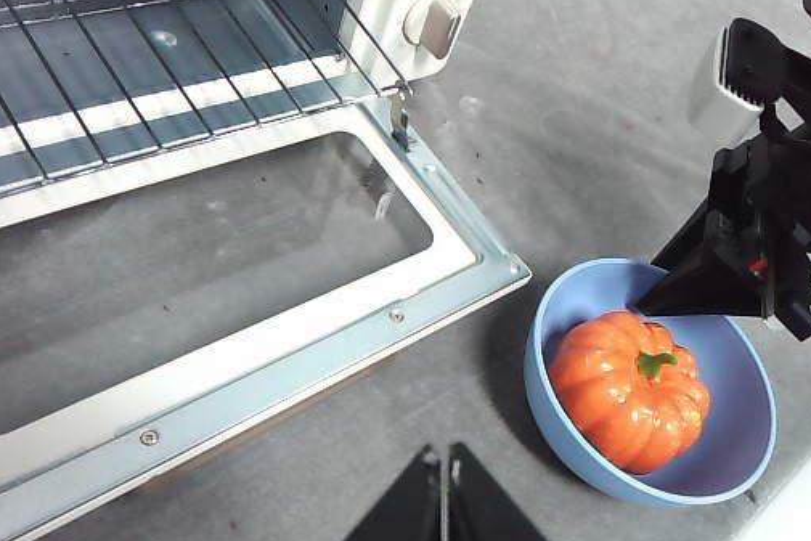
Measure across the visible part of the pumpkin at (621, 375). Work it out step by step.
Actual span: about 8.0 cm
Endpoints: (577, 326), (686, 448)
Span in the image = sqrt((686 - 577)^2 + (448 - 326)^2) = 164 px
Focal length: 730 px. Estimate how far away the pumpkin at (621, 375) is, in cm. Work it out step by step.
Distance = focal length * actual span / span in the image = 730 * 8.0 / 164 = 35.6 cm
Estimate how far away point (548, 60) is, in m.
0.581
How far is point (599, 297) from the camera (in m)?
0.417
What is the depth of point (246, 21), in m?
0.451
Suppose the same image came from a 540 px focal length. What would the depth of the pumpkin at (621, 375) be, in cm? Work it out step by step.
Distance = focal length * actual span / span in the image = 540 * 8.0 / 164 = 26.3 cm
